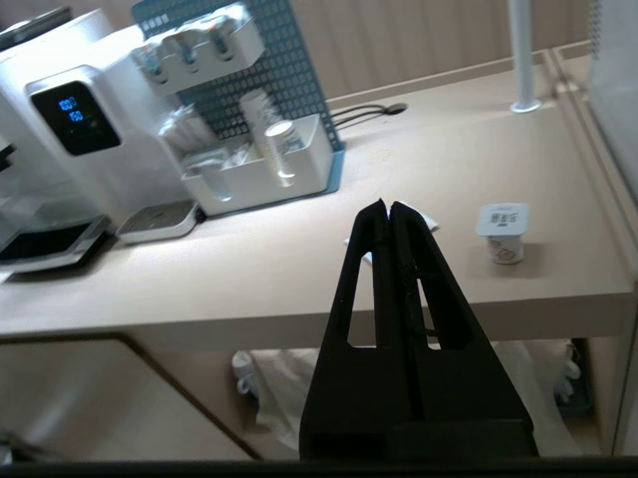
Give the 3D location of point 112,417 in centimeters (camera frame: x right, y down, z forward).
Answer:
(-50.7, 44.1, 110.0)

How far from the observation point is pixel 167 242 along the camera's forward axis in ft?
3.021

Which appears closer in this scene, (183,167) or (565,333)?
(565,333)

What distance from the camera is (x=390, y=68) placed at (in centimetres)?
104.9

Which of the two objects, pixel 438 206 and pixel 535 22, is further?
pixel 535 22

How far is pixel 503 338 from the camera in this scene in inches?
22.49

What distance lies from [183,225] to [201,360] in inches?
12.00

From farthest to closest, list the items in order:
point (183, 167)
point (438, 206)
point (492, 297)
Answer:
point (183, 167) → point (438, 206) → point (492, 297)

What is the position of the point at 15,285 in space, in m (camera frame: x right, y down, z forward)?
(-0.685, 0.105, 1.027)

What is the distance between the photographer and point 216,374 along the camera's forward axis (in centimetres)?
101.3

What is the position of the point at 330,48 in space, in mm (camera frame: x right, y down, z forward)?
(29, -462, 1048)

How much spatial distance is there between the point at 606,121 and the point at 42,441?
1723mm

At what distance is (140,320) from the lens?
29.84 inches

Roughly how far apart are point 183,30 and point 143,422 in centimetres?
89.0

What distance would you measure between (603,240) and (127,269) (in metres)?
0.840

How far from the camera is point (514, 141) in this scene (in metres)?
0.755

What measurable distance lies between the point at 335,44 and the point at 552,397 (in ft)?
2.990

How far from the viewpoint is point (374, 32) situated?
998 mm

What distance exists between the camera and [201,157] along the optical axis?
34.47 inches

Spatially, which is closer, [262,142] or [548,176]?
[548,176]

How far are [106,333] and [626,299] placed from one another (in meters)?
0.818

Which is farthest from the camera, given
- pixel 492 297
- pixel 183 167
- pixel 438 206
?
pixel 183 167

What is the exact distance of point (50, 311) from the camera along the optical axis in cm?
88.8
